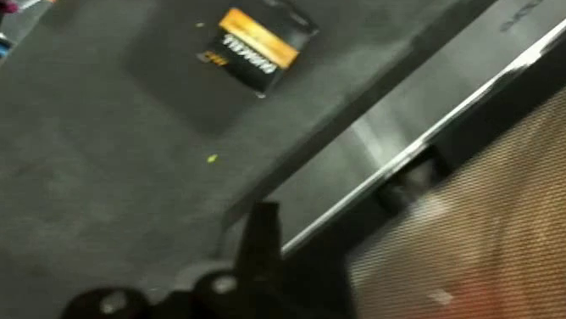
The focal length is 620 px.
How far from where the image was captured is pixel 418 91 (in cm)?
31.1

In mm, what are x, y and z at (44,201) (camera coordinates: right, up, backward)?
(-148, -26, -404)

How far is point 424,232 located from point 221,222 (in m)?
0.177

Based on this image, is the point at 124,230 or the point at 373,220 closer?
the point at 373,220

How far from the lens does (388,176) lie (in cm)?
29.4

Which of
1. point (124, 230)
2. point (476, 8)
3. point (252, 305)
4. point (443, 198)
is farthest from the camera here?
point (124, 230)

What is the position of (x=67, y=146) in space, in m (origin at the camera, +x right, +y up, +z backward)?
(-0.128, 0.008, -0.384)

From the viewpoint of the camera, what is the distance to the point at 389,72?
0.353 metres

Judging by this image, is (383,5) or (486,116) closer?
(486,116)

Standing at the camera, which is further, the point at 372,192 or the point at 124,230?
the point at 124,230

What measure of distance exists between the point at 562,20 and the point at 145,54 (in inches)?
8.59

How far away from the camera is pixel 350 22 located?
34.4 centimetres

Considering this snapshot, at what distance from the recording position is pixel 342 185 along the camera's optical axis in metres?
0.313

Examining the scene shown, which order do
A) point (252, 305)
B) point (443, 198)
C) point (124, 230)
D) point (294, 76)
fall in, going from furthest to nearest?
point (124, 230), point (294, 76), point (443, 198), point (252, 305)

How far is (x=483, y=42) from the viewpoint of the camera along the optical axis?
295 mm

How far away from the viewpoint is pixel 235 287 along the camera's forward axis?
11.4 cm

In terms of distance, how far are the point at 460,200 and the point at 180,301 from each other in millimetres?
168

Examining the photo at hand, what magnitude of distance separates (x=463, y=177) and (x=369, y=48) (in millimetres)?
117

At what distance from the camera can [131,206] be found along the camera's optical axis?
0.405 metres

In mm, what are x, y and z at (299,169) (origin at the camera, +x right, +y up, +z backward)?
(10, -6, -365)

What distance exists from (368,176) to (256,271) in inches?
7.19

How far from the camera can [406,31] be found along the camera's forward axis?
13.59 inches

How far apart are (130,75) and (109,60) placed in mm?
13
